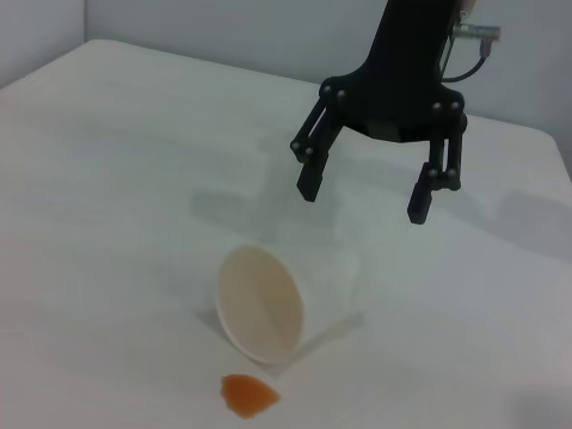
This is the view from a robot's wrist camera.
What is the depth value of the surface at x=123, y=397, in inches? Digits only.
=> 15.4
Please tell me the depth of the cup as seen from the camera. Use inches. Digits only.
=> 18.3
